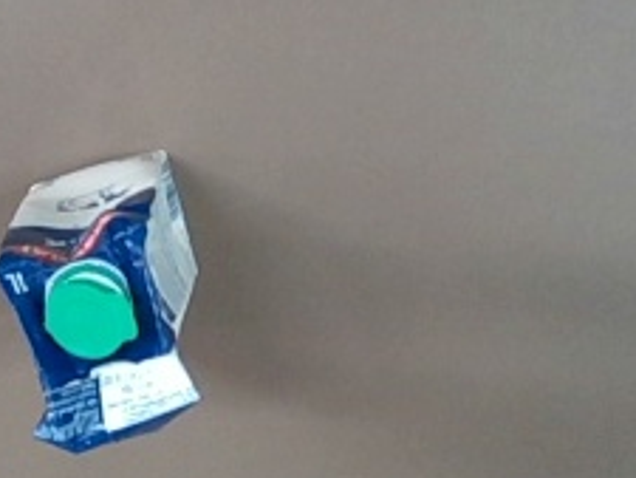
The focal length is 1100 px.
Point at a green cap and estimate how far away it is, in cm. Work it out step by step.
Position in the image: (91, 321)
Edges: (90, 261), (90, 357)
Apparent size = 357 - 261 = 96 px
Physical size ~ 3.4 cm
Depth = focal length * physical size / apparent size = 1100 * 3.4 / 96 = 39.0 cm
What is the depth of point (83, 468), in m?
0.600
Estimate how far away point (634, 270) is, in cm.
58.0
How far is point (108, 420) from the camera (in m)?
0.397
